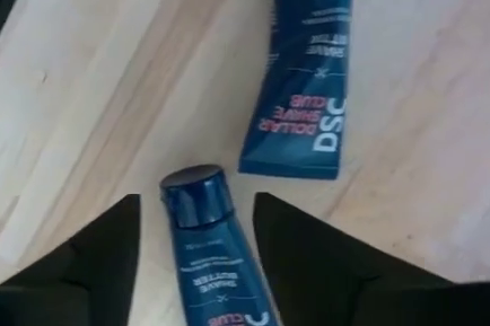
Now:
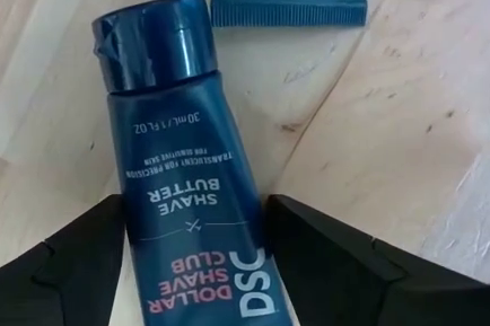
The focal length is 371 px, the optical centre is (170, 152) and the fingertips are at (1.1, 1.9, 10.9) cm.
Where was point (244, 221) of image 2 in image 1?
[255, 296]
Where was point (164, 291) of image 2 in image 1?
out of view
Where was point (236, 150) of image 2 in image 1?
[248, 256]
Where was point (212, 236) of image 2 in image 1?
[234, 305]
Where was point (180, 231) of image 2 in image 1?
[214, 301]
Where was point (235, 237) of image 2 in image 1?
[249, 306]
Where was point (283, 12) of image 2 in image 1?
[285, 169]
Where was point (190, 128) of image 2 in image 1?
[217, 246]
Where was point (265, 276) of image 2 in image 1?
out of view
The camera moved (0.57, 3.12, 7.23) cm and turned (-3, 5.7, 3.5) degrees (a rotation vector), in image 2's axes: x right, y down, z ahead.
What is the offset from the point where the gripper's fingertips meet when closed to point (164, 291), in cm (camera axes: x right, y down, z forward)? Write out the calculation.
Same point in image 1: out of view, so can't triangulate
Estimated depth: about 9.0 cm
Right of the camera = (x - centre x) * depth / focal length = (164 - 170) * 9.0 / 371 = -0.1 cm
Down from the camera = (y - centre y) * depth / focal length = (291 - 152) * 9.0 / 371 = 3.4 cm
Offset = (right, down, depth) - fingertips = (-0.1, 3.4, 9.0) - (1.1, 1.9, 10.9) = (-1.2, 1.5, -1.9) cm
Between the fingers? yes
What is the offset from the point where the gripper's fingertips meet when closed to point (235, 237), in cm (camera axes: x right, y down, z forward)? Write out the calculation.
Same point in image 1: (249, 306)
Lens distortion: too large to triangulate
Estimated depth: about 9.0 cm
Right of the camera = (x - centre x) * depth / focal length = (235 - 170) * 9.0 / 371 = 1.6 cm
Down from the camera = (y - centre y) * depth / focal length = (237 - 152) * 9.0 / 371 = 2.1 cm
Offset = (right, down, depth) - fingertips = (1.6, 2.1, 9.0) - (1.1, 1.9, 10.9) = (0.5, 0.2, -1.9) cm
Between the fingers? yes
